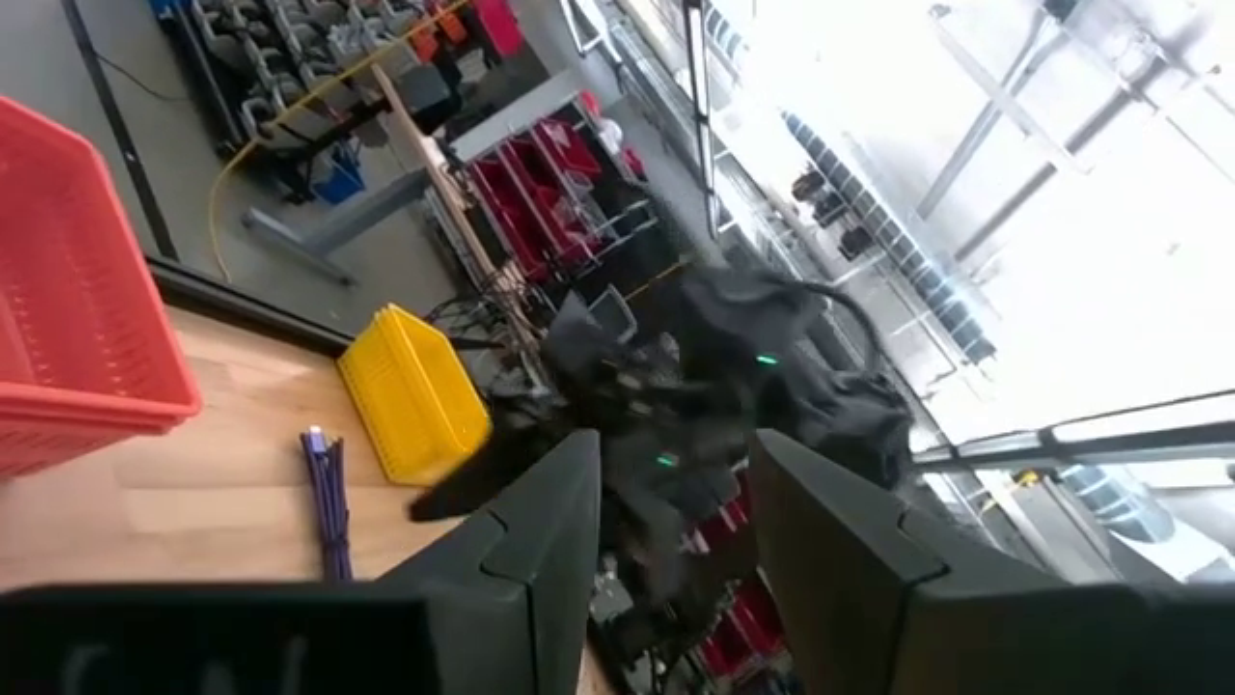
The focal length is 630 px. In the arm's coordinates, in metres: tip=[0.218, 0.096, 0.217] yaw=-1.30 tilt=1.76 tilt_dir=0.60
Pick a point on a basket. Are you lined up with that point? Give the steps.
Basket: at (70, 398)
Going straight down, the gripper lands: below the image
Gap right in the image: about -0.105 m
Gap up in the image: about 0.093 m
Image right, in the arm's axes = (cos(yaw), sin(yaw)) = (cos(-1.30), sin(-1.30)) = (0.267, -0.964)
Image up, in the arm's axes = (-sin(yaw), cos(yaw)) = (0.964, 0.267)
Move = gap right * image right + gap up * image up = -0.105 * (0.267, -0.964) + 0.093 * (0.964, 0.267) = (0.062, 0.126) m
New position = tip + move = (0.218, 0.096) + (0.062, 0.126) = (0.280, 0.222) m
Length of the move = sqrt(0.062^2 + 0.126^2) = 0.140 m
Lined up (within 0.02 m)? 0.140 >= 0.02, so no
